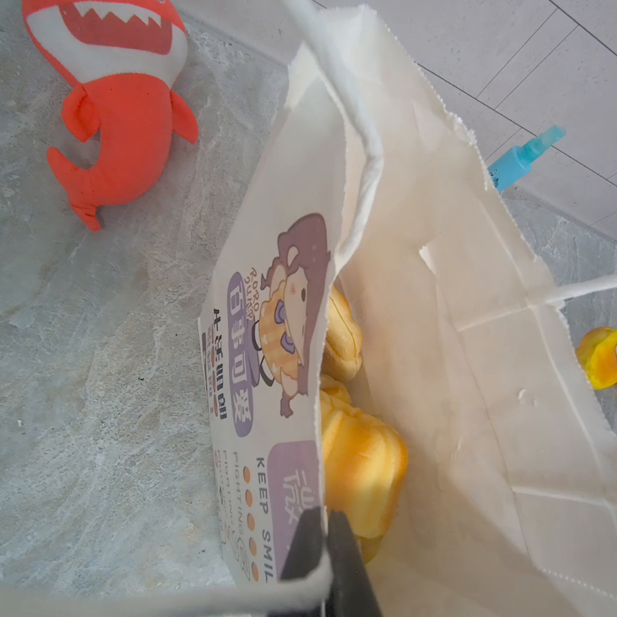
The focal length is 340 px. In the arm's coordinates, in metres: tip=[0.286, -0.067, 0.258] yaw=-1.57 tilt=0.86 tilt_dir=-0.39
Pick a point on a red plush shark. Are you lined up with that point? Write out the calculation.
Red plush shark: at (112, 46)
Going straight down, the gripper lands at: (248, 490)
Gap right in the image ≈ -0.112 m
Gap up in the image ≈ 0.313 m
Image right, in the arm's axes = (cos(yaw), sin(yaw)) = (cos(-1.57), sin(-1.57)) = (0.001, -1.000)
Image up, in the arm's axes = (-sin(yaw), cos(yaw)) = (1.000, 0.001)
Move = gap right × image right + gap up × image up = -0.112 × (0.001, -1.000) + 0.313 × (1.000, 0.001) = (0.313, 0.112) m
Goal = tip + move = (0.286, -0.067) + (0.313, 0.112) = (0.599, 0.045) m
Length of the move = √(0.313² + 0.112²) = 0.332 m
Lined up (within 0.02 m)? 0.332 ≥ 0.02, so no
